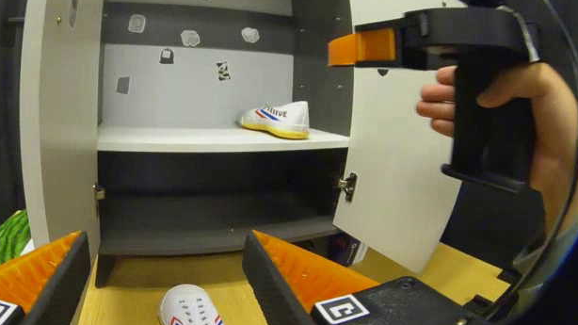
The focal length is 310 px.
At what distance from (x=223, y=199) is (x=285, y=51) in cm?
44.4

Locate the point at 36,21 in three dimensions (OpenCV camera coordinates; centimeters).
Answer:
(-14.3, -9.3, 11.1)

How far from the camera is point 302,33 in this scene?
0.676 meters

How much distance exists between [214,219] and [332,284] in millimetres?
466

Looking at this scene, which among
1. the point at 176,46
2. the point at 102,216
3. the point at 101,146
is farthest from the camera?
the point at 176,46

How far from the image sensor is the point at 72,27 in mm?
175

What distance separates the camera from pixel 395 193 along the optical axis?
1.506 ft

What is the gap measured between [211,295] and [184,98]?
48.6 centimetres

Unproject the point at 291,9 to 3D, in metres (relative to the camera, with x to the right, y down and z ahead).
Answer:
(0.036, -0.441, 0.706)

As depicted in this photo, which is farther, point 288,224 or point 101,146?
point 288,224

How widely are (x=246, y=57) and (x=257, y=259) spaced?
2.125 ft

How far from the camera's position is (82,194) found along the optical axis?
26.5 cm

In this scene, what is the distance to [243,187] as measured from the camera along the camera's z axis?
2.441 ft

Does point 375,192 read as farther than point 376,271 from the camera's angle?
No

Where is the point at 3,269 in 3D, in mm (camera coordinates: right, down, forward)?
(-101, 58, 72)

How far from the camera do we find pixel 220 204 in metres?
0.620

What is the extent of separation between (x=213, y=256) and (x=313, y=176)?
28.6 centimetres

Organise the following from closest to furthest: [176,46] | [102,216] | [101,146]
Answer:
[101,146] < [102,216] < [176,46]

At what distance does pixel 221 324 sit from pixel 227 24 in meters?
0.697

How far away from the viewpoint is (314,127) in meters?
0.674

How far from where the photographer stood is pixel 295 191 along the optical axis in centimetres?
74.1

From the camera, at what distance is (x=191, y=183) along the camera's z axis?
67.3 centimetres
